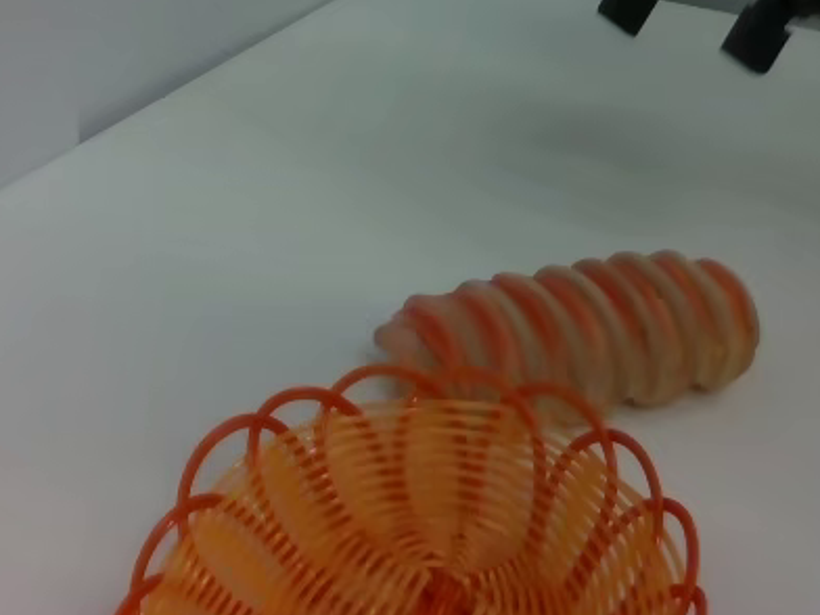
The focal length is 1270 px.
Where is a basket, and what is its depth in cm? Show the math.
Location: (421, 513)
Edge pixels: (178, 499), (670, 499)
Apparent span = 670 − 178 = 492 px
Real span ≈ 13.0 cm
Depth = focal length × real span ÷ apparent span = 1270 × 13.0 ÷ 492 = 33.6 cm
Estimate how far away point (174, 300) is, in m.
0.498
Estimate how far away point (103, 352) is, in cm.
46.4
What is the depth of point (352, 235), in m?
0.549
